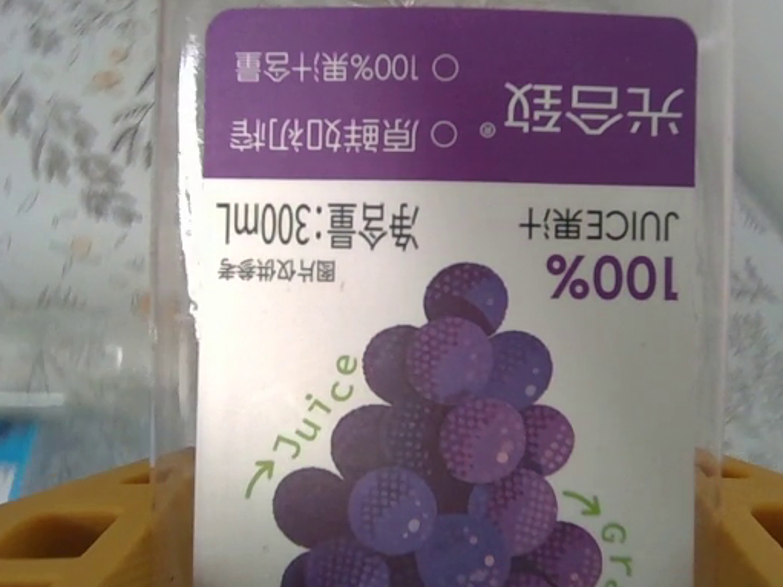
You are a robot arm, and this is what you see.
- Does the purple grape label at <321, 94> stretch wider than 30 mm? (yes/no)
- No.
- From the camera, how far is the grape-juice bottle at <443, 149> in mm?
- Approximately 62 mm.
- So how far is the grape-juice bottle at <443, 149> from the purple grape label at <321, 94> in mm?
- Approximately 14 mm.
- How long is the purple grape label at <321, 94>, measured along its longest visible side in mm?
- Approximately 51 mm.
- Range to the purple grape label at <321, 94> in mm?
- Approximately 63 mm.
